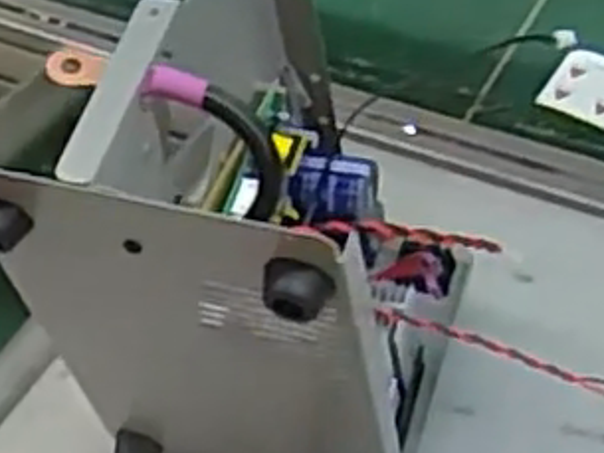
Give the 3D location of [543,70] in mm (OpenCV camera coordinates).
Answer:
(174, -113, 932)

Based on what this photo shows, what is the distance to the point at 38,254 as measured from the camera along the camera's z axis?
1.666 feet

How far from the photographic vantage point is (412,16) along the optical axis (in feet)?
3.410

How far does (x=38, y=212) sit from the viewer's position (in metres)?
0.469

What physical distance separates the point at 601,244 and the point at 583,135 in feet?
0.377

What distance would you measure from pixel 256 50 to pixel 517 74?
370mm

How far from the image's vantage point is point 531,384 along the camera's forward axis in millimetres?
724

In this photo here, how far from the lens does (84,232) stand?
0.474m

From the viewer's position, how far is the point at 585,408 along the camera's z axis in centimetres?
71.3

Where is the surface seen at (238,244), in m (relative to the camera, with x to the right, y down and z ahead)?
(-0.022, 0.006, 0.440)

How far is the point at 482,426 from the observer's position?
0.706 meters

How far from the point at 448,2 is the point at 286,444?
51.4 cm

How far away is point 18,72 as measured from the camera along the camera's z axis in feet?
3.391

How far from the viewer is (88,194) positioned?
44.6 centimetres

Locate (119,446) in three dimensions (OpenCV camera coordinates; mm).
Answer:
(-94, 113, 657)
